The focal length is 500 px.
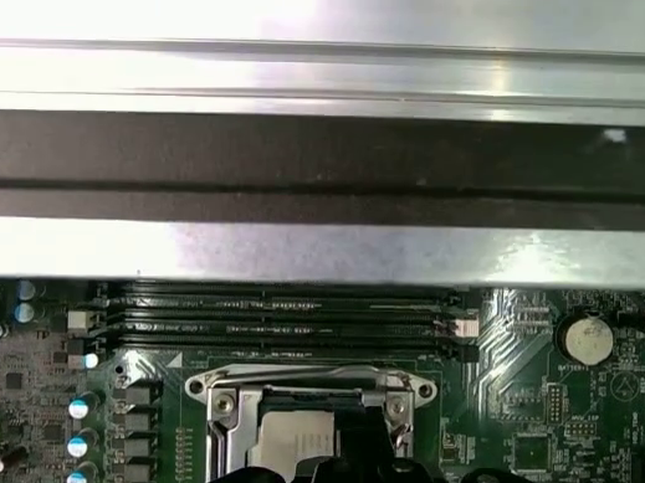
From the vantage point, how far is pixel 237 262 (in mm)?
55

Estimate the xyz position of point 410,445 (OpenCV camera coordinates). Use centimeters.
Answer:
(3.6, 8.2, 19.7)

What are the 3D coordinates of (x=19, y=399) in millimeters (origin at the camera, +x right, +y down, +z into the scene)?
(-124, 65, 202)

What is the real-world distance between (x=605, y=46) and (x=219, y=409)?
0.243m

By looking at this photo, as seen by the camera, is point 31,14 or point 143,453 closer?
point 143,453

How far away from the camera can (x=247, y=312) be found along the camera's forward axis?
201mm

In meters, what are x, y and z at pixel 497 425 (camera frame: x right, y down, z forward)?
(0.073, 0.077, 0.203)

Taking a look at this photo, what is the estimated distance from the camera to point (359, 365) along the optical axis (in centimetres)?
19.9

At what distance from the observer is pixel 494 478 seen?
107 mm

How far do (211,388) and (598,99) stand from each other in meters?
0.223

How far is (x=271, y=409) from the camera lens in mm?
197

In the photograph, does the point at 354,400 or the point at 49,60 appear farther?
the point at 49,60

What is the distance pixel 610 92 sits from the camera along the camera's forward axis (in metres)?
0.235

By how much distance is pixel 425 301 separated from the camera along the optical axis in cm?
19.9

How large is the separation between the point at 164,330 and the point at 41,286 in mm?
52

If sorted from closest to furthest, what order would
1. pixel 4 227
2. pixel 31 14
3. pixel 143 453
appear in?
1. pixel 4 227
2. pixel 143 453
3. pixel 31 14

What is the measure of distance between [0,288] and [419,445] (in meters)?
0.184

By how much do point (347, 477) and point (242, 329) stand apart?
0.105 meters

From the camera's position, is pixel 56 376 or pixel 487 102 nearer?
pixel 56 376

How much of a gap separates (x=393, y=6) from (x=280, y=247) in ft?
0.691

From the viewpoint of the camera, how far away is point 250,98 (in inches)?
9.23

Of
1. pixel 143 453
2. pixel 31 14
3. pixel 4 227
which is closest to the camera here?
pixel 4 227

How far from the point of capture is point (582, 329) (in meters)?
0.198
